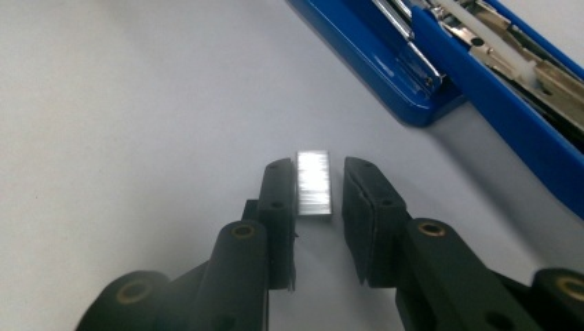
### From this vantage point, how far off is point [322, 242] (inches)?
About 4.2 inches

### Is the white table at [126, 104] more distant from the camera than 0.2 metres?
No

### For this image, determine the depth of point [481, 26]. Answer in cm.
About 9.8 centimetres

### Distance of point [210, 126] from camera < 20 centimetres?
Yes

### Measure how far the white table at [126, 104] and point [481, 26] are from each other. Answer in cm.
About 14.1 centimetres

